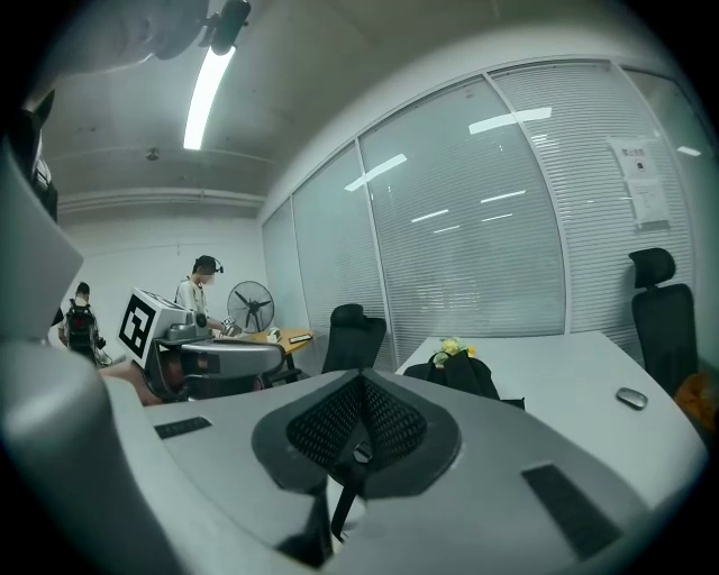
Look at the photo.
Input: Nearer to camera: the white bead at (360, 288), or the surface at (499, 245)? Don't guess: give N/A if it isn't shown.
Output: N/A
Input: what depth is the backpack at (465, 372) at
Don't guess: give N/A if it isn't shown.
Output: 390 mm.
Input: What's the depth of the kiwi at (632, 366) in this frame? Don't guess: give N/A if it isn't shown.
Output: N/A
